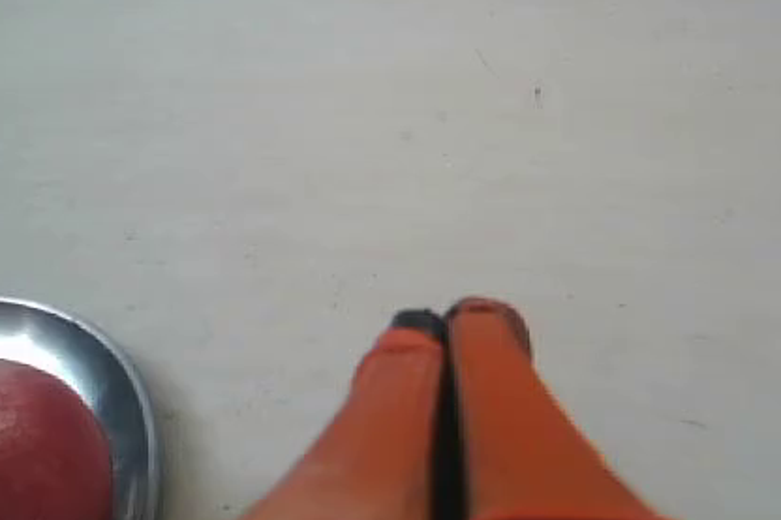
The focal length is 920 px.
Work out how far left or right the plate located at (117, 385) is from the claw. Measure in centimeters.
13.1 cm left, roughly.
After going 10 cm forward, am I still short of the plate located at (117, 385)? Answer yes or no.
yes
